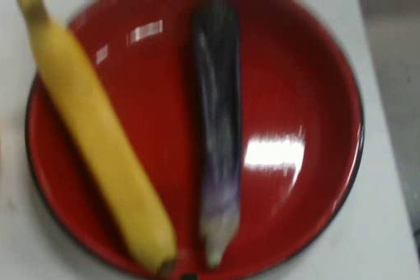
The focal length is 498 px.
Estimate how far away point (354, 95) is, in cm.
37.3
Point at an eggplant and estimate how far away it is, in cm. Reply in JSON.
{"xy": [219, 124], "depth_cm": 36.4}
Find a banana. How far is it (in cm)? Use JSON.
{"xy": [101, 141], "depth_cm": 34.0}
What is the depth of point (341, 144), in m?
0.375
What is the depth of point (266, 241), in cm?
36.2
